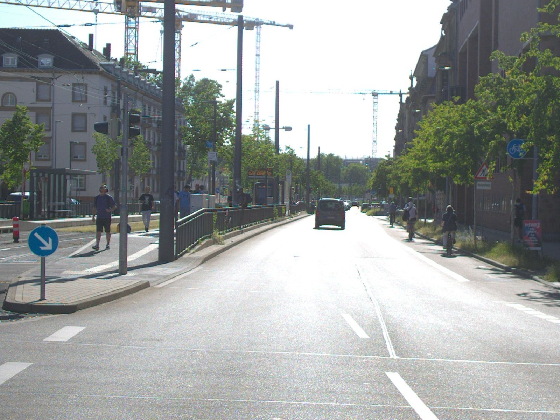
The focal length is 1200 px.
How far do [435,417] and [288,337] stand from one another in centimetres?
636

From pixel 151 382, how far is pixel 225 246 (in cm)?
2775

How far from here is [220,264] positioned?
1239 inches

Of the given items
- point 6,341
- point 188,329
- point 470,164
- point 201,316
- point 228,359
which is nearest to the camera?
point 228,359

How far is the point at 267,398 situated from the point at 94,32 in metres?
20.6

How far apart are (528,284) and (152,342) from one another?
16.5 meters

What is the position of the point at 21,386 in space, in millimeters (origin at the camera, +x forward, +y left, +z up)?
(10333, 2224, -1512)

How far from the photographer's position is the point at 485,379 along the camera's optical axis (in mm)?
11517

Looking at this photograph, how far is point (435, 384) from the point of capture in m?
11.2

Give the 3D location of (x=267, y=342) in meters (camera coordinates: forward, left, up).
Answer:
(14.28, 0.15, -1.56)

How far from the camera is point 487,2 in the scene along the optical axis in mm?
76671

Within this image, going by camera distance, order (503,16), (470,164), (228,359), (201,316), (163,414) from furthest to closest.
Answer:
(503,16) > (470,164) > (201,316) > (228,359) > (163,414)

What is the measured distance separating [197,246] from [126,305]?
1404 cm

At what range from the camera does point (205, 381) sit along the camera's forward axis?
1087 cm

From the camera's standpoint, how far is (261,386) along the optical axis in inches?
417

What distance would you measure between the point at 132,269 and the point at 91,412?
62.7 ft

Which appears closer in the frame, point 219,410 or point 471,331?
point 219,410

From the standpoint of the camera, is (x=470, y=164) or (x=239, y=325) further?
(x=470, y=164)

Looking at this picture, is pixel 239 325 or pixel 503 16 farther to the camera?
pixel 503 16

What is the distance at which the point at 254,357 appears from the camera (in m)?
12.7

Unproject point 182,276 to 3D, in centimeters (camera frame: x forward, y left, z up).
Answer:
(2627, 214, -145)

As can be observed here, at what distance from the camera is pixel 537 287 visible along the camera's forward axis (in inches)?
1067

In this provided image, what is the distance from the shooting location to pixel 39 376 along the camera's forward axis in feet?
36.0
